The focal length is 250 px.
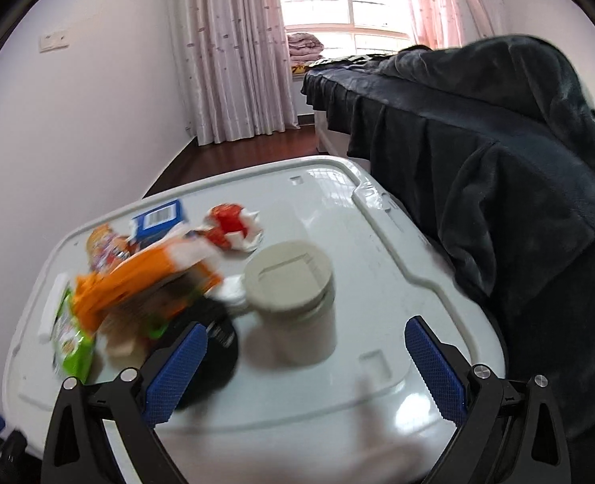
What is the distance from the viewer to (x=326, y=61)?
89.2 centimetres

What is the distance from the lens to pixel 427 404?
0.121 metres

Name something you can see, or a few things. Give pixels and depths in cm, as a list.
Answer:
- dark blanket-covered sofa (503, 169): 13.8 cm
- beige lidded cup (294, 297): 11.4 cm

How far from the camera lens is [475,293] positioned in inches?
6.49

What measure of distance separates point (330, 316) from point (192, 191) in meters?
0.350

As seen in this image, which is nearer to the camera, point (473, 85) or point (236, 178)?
point (473, 85)

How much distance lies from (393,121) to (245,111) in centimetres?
165.5

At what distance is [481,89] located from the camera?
170 millimetres

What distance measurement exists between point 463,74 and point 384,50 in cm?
274.5

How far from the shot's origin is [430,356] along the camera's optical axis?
0.077 metres

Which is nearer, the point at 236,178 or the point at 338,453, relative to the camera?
the point at 338,453

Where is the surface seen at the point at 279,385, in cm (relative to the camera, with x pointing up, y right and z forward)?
(-9.9, -1.4, 15.0)

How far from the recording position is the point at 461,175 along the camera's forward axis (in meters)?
0.173

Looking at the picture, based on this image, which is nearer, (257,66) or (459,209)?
(459,209)

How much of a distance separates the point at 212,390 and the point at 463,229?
239mm

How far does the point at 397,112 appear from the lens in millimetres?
294

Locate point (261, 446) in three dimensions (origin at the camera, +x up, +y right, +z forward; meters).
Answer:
(-0.130, -0.024, 0.116)

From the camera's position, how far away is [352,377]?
0.483ft
